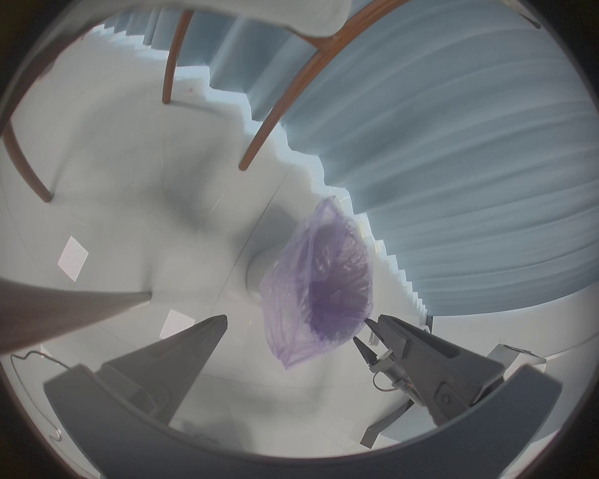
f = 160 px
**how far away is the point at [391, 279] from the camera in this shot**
approx. 0.939 m

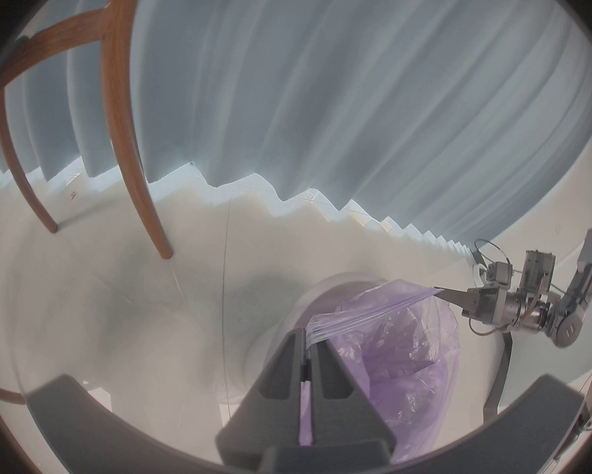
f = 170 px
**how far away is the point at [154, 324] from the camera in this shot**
approx. 0.242 m

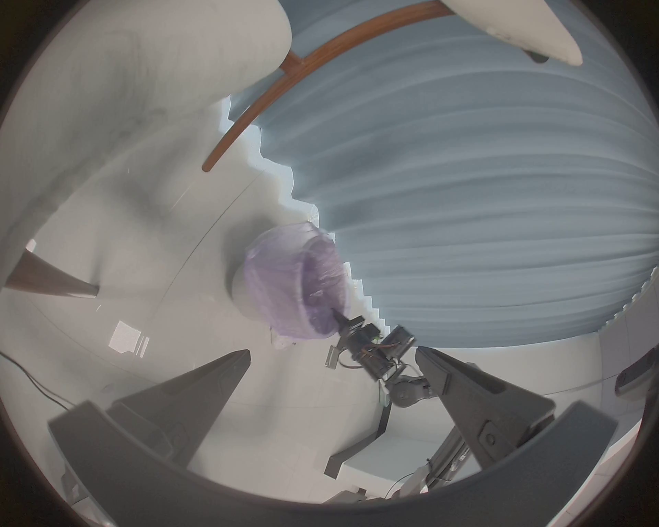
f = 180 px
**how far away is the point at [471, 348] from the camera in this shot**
approx. 1.533 m

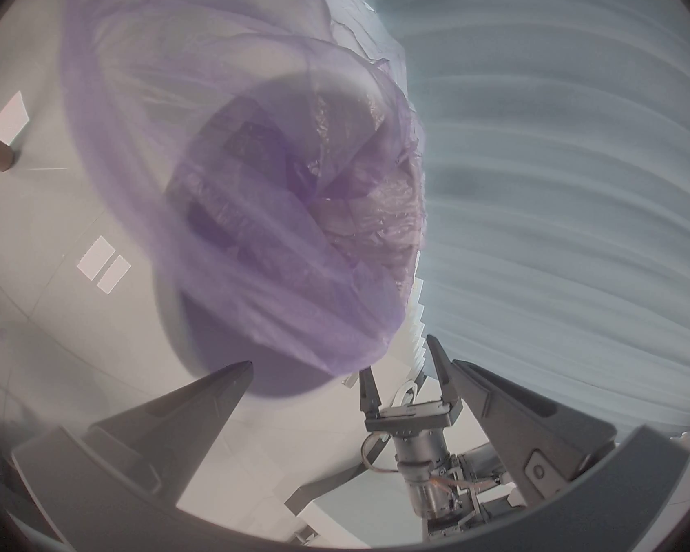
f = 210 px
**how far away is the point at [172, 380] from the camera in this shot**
approx. 0.259 m

